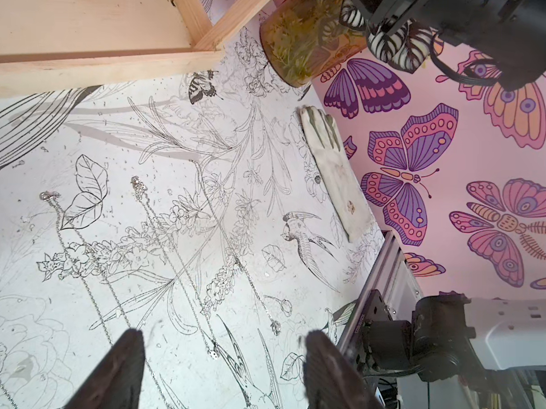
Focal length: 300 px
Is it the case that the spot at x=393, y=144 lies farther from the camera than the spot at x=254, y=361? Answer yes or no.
Yes.
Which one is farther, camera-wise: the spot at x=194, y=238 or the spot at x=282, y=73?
The spot at x=282, y=73.
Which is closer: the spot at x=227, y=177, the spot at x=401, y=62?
The spot at x=227, y=177.
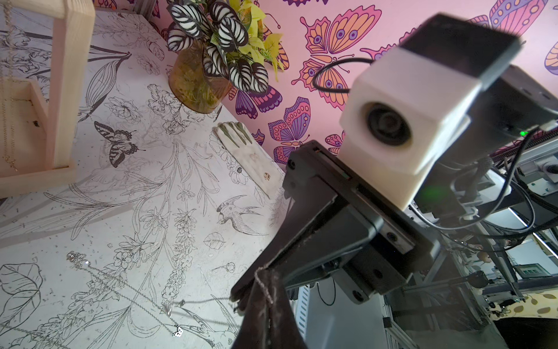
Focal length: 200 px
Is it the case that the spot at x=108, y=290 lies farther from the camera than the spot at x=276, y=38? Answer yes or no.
No.
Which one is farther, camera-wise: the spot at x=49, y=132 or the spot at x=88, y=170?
The spot at x=88, y=170.
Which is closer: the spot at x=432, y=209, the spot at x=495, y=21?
The spot at x=432, y=209.
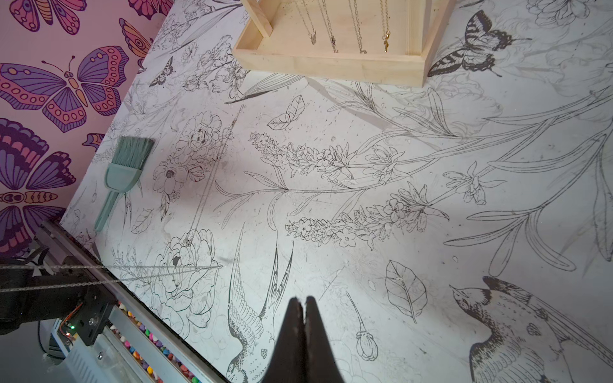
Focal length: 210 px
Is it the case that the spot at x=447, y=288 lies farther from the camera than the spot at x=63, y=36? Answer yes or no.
No.
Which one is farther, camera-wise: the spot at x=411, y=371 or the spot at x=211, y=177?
The spot at x=211, y=177.
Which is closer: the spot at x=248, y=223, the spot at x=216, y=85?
The spot at x=248, y=223.
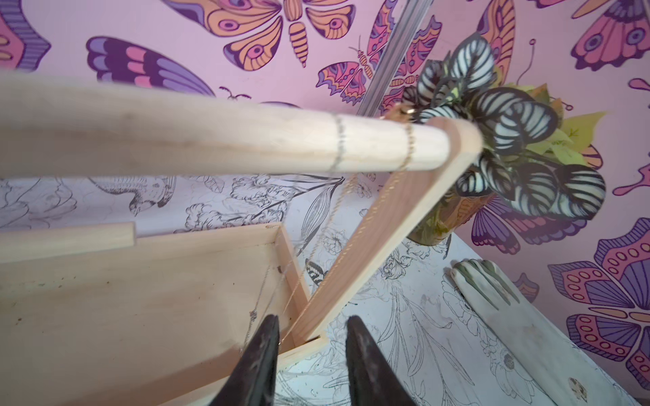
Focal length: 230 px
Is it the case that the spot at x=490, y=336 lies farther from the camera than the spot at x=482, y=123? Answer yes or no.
Yes.
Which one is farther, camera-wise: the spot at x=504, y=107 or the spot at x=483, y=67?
The spot at x=483, y=67.
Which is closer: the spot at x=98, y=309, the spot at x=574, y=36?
The spot at x=98, y=309.
